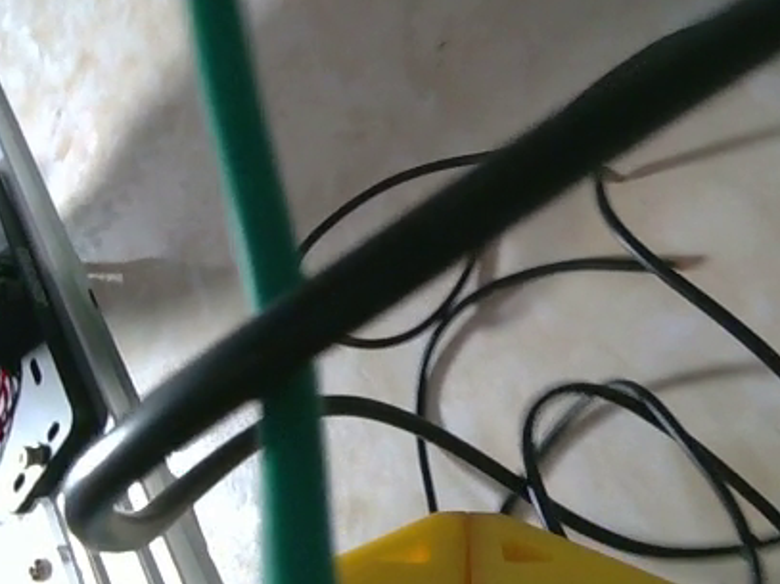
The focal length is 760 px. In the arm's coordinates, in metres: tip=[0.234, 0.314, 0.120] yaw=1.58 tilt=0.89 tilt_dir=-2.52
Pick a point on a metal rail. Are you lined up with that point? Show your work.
Metal rail: pixel (52, 240)
Going straight down, the gripper lands at: (725, 501)
Offset right in the image: about -0.332 m
Offset up in the image: about 0.119 m
Image right, in the arm's axes = (cos(yaw), sin(yaw)) = (cos(1.58), sin(1.58)) = (-0.009, 1.000)
Image up, in the arm's axes = (-sin(yaw), cos(yaw)) = (-1.000, -0.009)
Move = offset right * image right + offset up * image up = -0.332 * (-0.009, 1.000) + 0.119 * (-1.000, -0.009) = (-0.116, -0.333) m
Target = tip + move = (0.234, 0.314) + (-0.116, -0.333) = (0.118, -0.019) m
Distance to move = sqrt((-0.116)^2 + (-0.333)^2) = 0.353 m
Lined up (within 0.02 m)? 0.353 >= 0.02, so no
